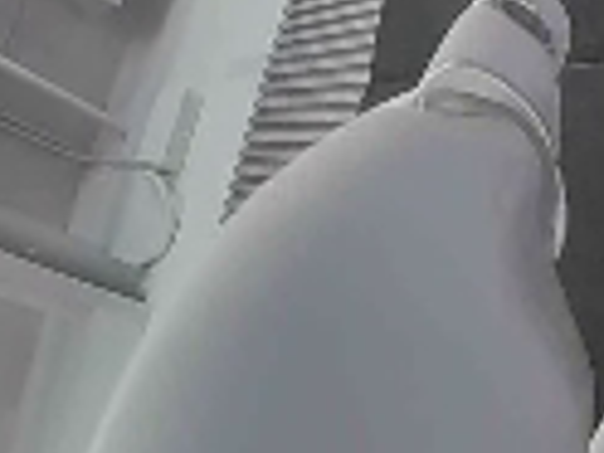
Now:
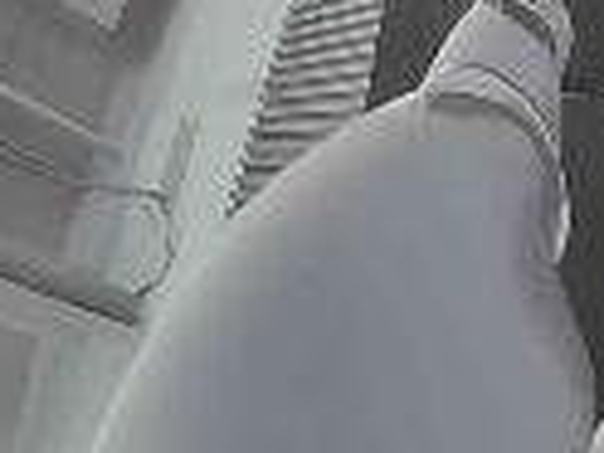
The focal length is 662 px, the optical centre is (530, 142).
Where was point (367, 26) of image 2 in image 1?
[370, 2]
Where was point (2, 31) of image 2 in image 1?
[7, 7]
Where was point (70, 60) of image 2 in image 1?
[75, 36]
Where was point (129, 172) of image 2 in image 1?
[133, 147]
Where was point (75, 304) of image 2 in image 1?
[82, 278]
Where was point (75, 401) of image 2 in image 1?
[79, 376]
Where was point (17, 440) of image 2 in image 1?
[21, 415]
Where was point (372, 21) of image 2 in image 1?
out of view
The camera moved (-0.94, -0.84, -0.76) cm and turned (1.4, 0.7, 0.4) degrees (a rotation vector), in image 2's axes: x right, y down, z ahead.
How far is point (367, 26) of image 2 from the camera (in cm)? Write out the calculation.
Same point in image 1: (370, 2)
Lens distortion: too large to triangulate
Depth by eye ≈ 142.5 cm
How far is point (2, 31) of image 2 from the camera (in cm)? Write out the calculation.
Same point in image 1: (7, 7)
Lens distortion: too large to triangulate
Depth by eye ≈ 184.2 cm
